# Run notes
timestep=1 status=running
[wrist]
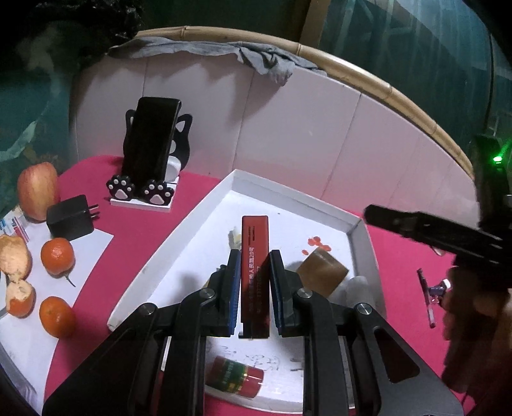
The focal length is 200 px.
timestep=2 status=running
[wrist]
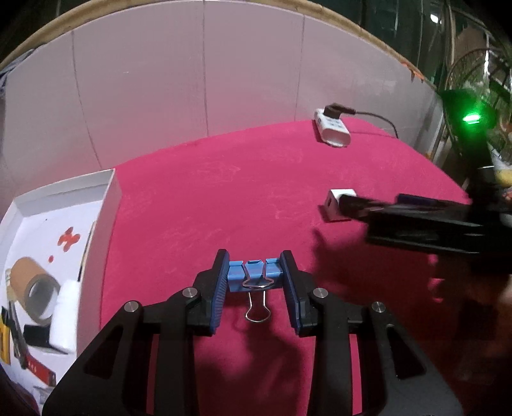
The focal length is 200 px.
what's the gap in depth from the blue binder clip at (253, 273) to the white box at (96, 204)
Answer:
8.9 centimetres
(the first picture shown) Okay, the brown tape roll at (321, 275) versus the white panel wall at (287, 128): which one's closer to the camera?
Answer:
the brown tape roll
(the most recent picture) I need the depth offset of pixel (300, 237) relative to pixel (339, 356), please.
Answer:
13.3 centimetres
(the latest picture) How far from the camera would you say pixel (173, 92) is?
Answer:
23.7 centimetres
